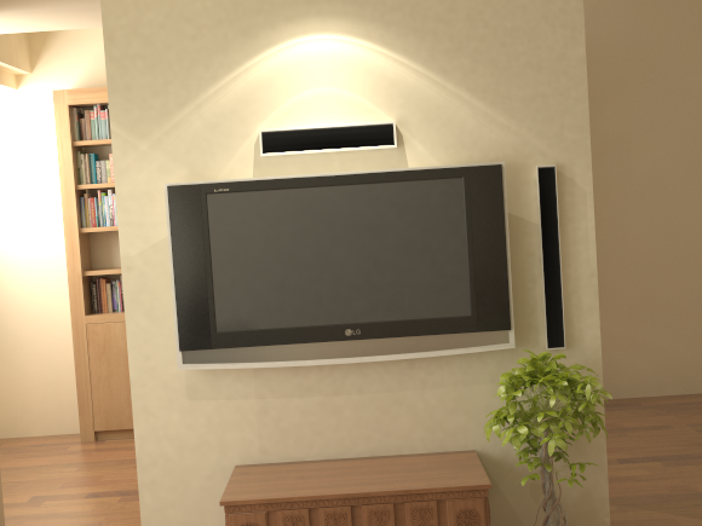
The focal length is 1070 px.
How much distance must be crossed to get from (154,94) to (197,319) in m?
0.94

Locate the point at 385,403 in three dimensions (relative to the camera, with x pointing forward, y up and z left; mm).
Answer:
(4490, -587, -145)

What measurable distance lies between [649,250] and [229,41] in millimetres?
4305

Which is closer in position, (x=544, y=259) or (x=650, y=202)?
(x=544, y=259)

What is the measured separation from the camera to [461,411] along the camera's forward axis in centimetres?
449

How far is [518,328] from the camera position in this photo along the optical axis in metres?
4.47

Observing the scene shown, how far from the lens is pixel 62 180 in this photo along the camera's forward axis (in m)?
7.37

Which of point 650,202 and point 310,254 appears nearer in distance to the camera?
point 310,254

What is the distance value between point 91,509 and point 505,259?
2.82 metres

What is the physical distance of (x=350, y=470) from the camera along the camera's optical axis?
4291 mm

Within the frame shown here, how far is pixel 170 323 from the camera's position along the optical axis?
4.47 metres

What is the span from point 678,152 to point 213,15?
437cm

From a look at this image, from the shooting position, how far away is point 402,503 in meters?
3.99

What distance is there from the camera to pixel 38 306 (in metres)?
7.73

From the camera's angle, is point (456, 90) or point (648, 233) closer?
point (456, 90)

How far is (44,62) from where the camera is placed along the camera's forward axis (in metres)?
7.62

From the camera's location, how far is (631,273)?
771cm

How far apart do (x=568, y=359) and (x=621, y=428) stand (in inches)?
101

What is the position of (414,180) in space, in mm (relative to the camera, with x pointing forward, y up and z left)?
(4320, 331, -256)

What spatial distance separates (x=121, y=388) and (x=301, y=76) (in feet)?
12.3

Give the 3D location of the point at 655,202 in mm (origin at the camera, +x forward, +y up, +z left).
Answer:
(7676, 434, -2181)
